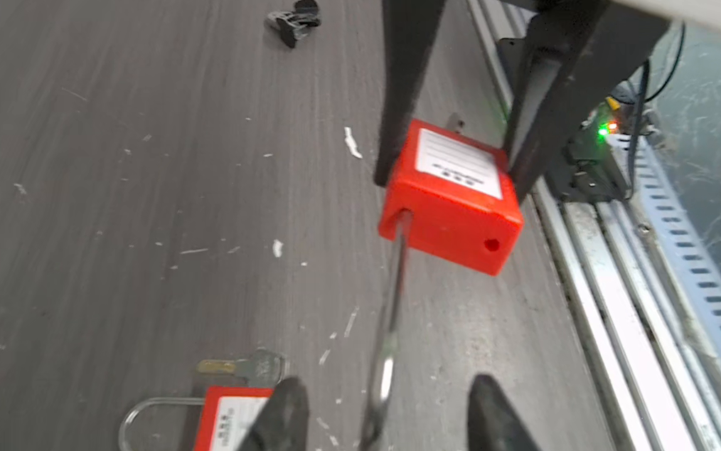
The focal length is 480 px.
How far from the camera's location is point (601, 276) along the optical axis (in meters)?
0.372

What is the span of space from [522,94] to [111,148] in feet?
1.111

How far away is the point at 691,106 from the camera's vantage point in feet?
1.577

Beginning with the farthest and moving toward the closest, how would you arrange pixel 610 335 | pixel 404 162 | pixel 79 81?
pixel 79 81 > pixel 610 335 > pixel 404 162

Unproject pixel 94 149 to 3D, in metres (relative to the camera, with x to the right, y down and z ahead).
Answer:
(-0.209, -0.059, 0.383)

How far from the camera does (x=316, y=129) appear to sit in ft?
1.368

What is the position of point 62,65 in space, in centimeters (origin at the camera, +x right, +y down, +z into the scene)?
(-26.7, -13.7, 42.5)

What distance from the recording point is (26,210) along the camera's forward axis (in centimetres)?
35.1

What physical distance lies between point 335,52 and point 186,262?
247mm

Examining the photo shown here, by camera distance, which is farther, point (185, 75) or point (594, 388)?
point (185, 75)

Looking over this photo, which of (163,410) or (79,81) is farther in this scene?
(79,81)

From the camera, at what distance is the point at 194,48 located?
1.484 feet

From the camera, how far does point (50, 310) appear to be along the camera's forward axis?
0.320 metres

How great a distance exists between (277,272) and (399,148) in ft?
0.704

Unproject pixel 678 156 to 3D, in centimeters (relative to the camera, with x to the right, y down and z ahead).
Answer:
(30.6, -6.3, 44.0)

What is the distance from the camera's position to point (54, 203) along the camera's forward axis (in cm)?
35.6

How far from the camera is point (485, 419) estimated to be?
0.282 ft

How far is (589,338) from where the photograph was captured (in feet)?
1.153

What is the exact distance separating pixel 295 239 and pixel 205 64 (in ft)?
0.654

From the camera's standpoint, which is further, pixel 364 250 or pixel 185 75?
pixel 185 75

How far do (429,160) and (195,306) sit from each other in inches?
9.22

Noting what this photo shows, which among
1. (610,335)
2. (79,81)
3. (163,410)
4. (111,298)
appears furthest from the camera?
(79,81)

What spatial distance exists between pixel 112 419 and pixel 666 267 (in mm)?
392
